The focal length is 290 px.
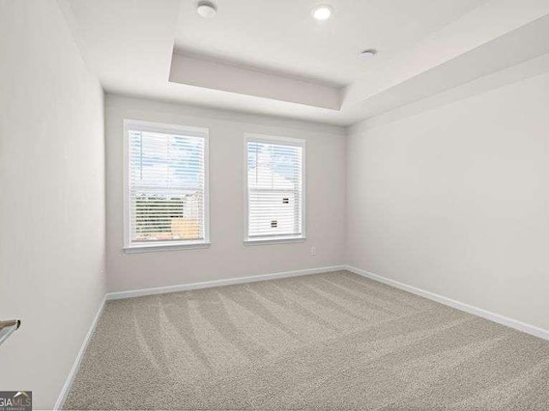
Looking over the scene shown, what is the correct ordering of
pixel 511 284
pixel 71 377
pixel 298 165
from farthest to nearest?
1. pixel 298 165
2. pixel 511 284
3. pixel 71 377

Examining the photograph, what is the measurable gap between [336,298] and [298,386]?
5.76ft

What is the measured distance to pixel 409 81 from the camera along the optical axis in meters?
3.00

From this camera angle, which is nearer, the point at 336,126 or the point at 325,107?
the point at 325,107

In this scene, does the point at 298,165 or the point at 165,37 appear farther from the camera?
the point at 298,165

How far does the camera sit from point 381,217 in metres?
4.18

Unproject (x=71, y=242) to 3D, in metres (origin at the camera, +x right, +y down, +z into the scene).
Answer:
(-1.34, 0.24, 1.94)

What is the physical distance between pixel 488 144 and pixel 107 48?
3615 millimetres

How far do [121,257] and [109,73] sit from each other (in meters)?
2.04

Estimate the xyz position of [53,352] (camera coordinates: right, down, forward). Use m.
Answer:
(-1.19, 0.80, 1.59)

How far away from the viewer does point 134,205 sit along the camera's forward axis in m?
3.60

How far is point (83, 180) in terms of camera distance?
2287mm

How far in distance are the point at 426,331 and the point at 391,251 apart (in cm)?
150

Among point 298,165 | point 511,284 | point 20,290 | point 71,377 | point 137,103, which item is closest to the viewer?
point 20,290

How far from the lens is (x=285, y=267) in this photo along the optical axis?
4.45 metres

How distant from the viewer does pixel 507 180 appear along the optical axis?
2696mm

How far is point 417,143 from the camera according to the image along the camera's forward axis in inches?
142

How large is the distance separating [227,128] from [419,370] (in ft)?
11.3

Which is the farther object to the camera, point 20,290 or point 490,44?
point 490,44

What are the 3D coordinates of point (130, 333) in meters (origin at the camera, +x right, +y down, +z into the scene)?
(-1.28, 1.14, 2.61)

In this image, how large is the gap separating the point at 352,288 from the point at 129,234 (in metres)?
2.93

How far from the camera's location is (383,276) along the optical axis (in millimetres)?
4142

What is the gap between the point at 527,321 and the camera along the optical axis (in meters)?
2.57
